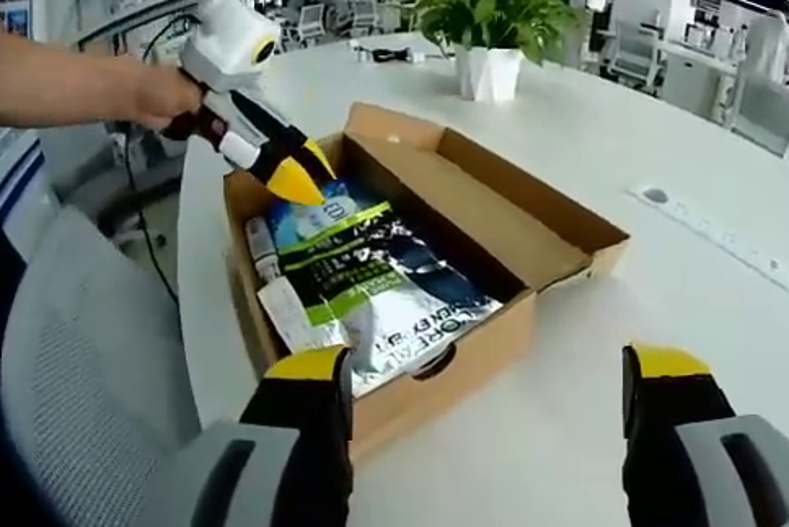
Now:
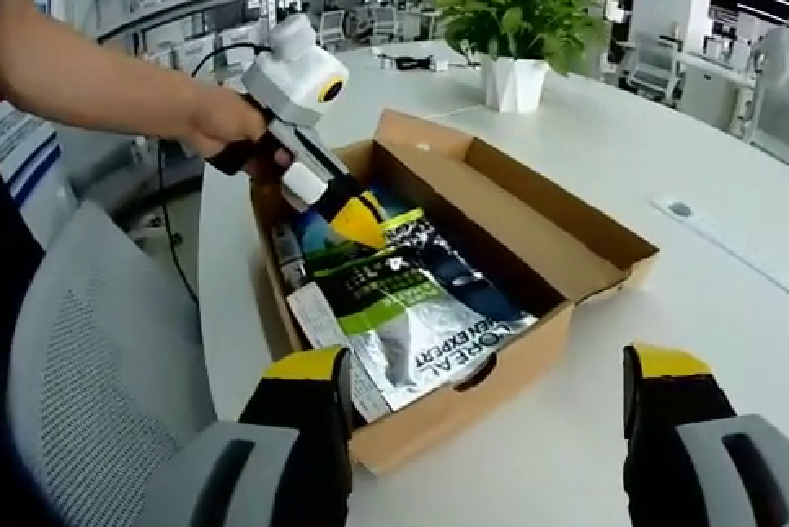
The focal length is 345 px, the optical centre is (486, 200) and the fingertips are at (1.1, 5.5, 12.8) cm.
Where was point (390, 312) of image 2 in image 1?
[354, 302]
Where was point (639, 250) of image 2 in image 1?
[609, 236]
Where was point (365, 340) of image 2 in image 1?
[331, 329]
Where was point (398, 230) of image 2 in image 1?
[367, 223]
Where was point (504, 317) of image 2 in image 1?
[467, 303]
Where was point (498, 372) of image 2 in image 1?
[459, 360]
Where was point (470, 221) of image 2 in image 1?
[434, 211]
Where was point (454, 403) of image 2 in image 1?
[415, 392]
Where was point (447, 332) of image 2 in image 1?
[409, 319]
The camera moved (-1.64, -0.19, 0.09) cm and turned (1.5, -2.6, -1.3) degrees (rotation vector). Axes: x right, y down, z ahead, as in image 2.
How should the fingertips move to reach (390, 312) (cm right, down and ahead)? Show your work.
Same point in image 1: (354, 302)
Lens distortion: too large to triangulate
Depth by eye ≈ 21.5 cm
Right of the camera ≈ -6.4 cm
Down from the camera ≈ 7.5 cm
Offset = (right, down, depth) − fingertips = (-6.4, 7.5, 21.5) − (1.1, 5.5, 12.8) = (-7.5, 2.0, 8.7) cm
Would closing now pinch that exact spot? no
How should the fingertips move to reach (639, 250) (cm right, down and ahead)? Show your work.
Same point in image 1: (609, 236)
Lens distortion: too large to triangulate
Depth by eye ≈ 31.9 cm
Right of the camera ≈ 15.4 cm
Down from the camera ≈ 5.0 cm
Offset = (right, down, depth) − fingertips = (15.4, 5.0, 31.9) − (1.1, 5.5, 12.8) = (14.3, -0.5, 19.1) cm
Would closing now pinch that exact spot? no
